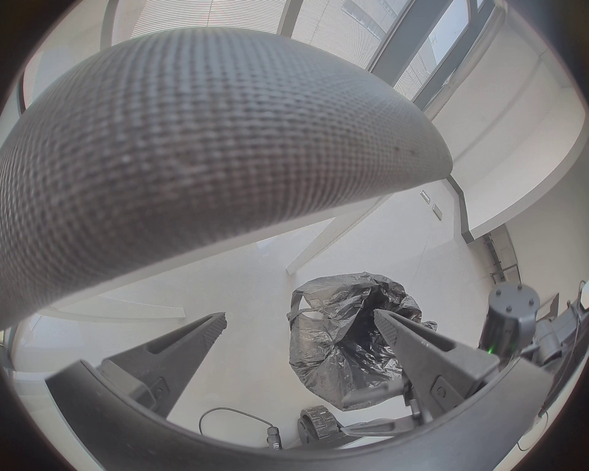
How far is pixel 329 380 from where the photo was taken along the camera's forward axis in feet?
0.53

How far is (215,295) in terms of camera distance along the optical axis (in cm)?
37.8

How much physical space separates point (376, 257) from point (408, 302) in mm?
371

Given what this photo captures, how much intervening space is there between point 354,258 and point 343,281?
0.35 m

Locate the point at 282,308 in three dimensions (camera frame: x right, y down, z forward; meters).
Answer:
(-0.035, 0.200, 0.416)

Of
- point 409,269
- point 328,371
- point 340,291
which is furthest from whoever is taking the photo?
point 409,269

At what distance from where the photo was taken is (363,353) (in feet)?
0.80

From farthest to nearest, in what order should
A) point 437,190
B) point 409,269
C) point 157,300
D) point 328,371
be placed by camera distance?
point 437,190 → point 409,269 → point 157,300 → point 328,371

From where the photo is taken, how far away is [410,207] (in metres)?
0.88

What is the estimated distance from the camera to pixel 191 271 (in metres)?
0.38

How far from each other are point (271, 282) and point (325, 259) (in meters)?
0.20

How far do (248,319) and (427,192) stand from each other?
1612 millimetres

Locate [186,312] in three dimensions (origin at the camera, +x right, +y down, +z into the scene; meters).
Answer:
(-0.277, 0.194, 0.334)

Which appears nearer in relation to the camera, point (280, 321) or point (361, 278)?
point (361, 278)

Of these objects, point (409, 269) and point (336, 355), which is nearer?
point (336, 355)

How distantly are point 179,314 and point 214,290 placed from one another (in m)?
0.11

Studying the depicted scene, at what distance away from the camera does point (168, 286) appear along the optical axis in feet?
1.13

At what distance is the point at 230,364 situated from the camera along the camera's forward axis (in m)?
0.31

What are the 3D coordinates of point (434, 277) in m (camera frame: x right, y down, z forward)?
(0.763, 0.226, 0.682)

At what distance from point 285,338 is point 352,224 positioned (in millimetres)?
356

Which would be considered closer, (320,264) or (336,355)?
(336,355)

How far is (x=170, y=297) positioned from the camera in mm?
333

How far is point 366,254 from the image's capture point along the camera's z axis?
591mm
